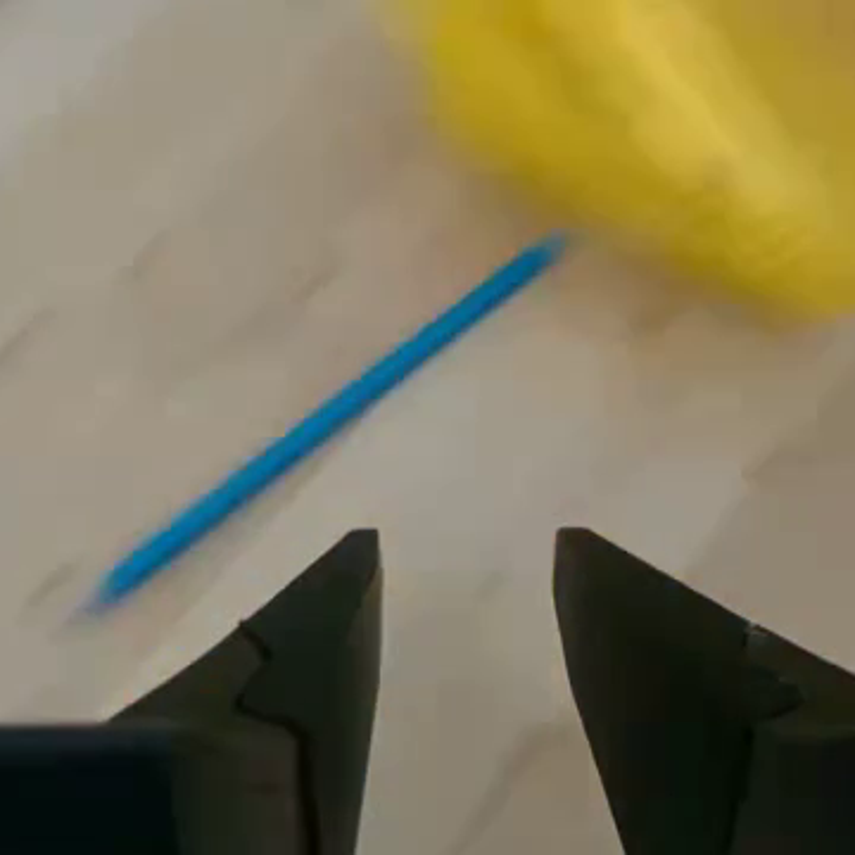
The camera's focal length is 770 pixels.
Find the left/right offset of the yellow basket located at [756, 129] relative to the tips of the gripper. (Unit: mm) Positive means left. -72
In the wrist cam view, is the yellow basket located at [756, 129] up or down from where the gripper points, and by how much in mm? Use signs: + is up. 61
If we only count the gripper's forward direction, how far is the yellow basket located at [756, 129] from the fingertips in mm? 97
